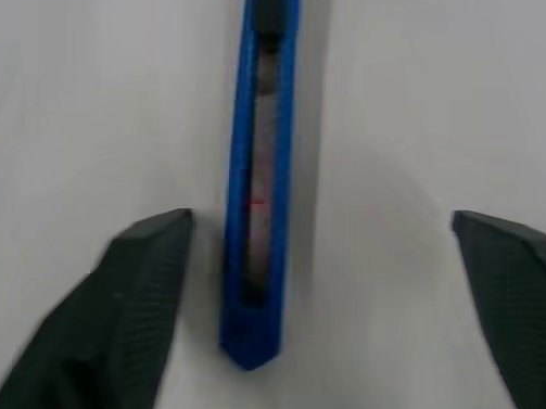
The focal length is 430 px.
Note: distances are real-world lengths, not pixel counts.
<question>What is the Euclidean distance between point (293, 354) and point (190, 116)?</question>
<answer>7cm</answer>
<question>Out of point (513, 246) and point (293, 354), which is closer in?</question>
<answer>Point (513, 246)</answer>
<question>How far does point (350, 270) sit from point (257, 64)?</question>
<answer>6cm</answer>
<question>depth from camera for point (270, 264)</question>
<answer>10cm</answer>
